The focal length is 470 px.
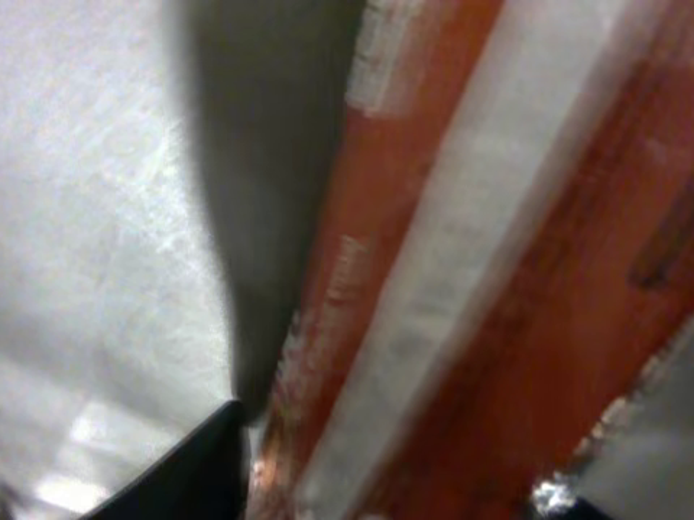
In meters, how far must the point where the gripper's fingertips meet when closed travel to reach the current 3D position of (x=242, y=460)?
0.021

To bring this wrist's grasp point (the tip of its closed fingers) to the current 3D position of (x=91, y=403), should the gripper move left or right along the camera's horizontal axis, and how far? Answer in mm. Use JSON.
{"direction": "left", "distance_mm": 53}

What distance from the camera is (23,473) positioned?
0.370 ft

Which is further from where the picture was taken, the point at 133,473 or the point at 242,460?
the point at 133,473

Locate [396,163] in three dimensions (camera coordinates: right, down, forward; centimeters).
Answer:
(0.7, -1.4, 6.7)

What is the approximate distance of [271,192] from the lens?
0.070 m

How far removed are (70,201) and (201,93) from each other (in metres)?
0.029

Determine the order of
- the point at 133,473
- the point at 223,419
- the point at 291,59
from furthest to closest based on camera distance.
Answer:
the point at 133,473 → the point at 223,419 → the point at 291,59

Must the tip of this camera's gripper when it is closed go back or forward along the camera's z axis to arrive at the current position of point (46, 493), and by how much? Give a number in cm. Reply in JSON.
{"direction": "forward", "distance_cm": 2.2}

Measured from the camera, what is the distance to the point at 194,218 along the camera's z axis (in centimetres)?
7.3

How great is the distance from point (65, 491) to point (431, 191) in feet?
0.383

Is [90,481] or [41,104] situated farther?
[90,481]

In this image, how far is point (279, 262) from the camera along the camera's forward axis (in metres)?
0.076

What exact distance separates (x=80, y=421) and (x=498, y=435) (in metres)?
0.087

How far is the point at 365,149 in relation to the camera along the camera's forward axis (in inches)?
2.60

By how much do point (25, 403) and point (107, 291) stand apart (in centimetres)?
4.1

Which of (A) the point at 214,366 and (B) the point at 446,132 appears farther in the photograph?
(A) the point at 214,366

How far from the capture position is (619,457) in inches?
3.64

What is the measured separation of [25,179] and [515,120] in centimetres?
7.2

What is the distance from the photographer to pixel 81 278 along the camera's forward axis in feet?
0.265

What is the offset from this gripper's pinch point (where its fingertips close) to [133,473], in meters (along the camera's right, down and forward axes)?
(-0.050, 0.016, 0.015)

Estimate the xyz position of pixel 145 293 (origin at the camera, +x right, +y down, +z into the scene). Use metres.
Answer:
(-0.035, 0.006, 0.082)

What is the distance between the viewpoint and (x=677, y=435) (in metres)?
0.088

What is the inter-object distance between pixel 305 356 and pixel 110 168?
44 mm

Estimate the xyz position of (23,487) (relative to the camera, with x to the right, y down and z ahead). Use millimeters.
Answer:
(-80, 57, 116)

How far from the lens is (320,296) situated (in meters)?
0.079

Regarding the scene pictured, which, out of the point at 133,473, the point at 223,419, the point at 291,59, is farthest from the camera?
the point at 133,473
